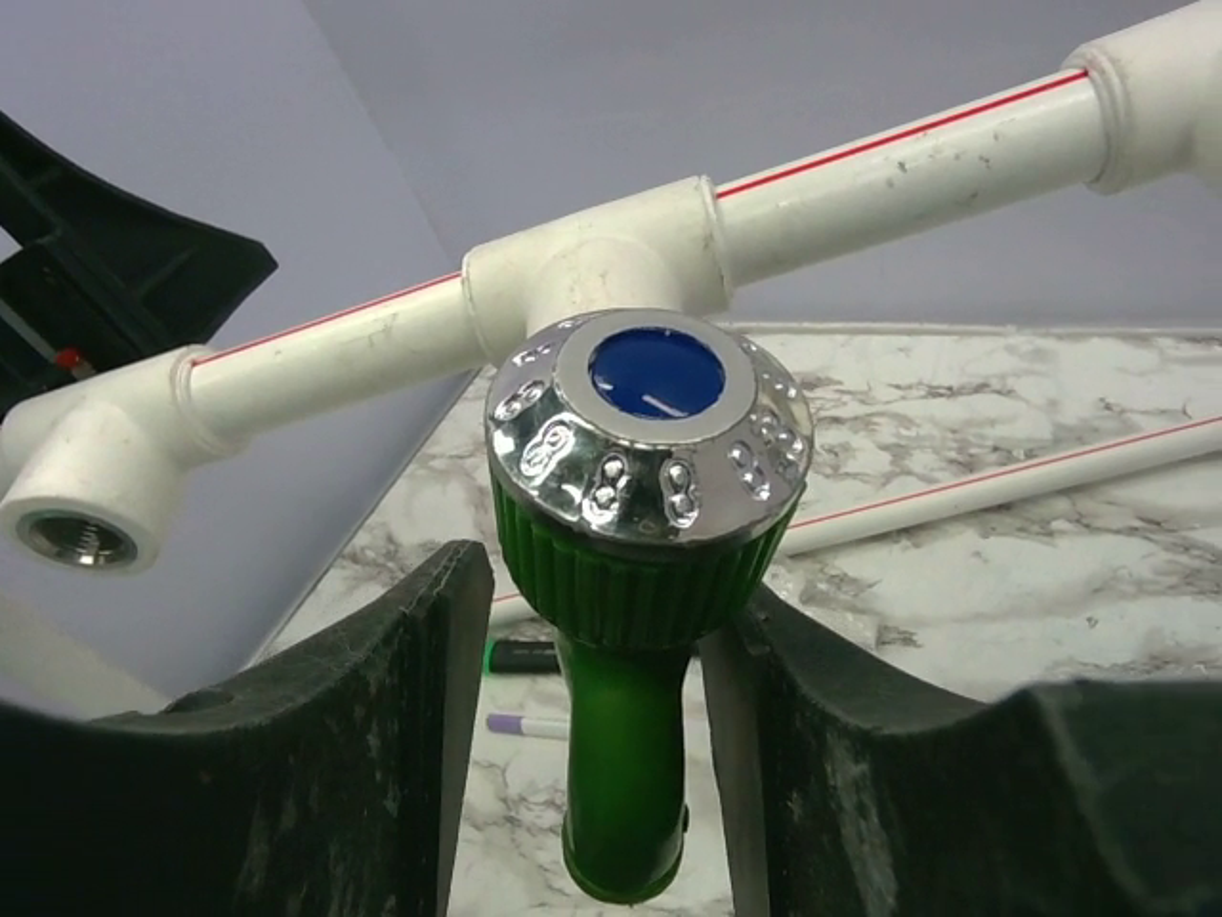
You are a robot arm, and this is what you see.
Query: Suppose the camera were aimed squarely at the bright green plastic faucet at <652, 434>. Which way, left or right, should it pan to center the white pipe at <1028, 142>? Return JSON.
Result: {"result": "right"}
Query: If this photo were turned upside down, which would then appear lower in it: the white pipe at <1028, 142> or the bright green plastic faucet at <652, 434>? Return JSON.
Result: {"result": "the white pipe"}
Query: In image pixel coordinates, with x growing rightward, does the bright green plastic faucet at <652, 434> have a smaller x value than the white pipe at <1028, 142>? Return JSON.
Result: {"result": "yes"}
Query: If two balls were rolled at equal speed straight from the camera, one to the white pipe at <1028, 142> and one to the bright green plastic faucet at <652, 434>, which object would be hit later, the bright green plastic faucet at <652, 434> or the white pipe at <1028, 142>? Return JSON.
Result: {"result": "the white pipe"}
